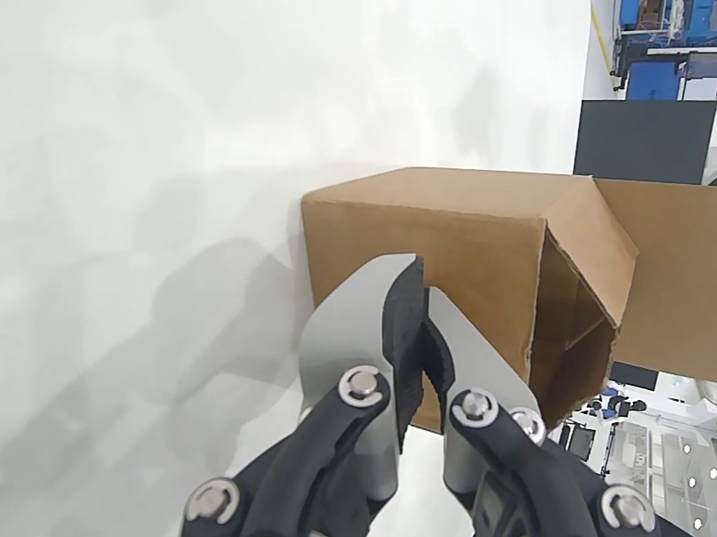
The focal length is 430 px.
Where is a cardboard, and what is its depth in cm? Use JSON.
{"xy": [532, 281], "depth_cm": 12.0}
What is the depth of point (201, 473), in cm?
12.6
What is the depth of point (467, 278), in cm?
12.8
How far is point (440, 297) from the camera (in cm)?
12.7
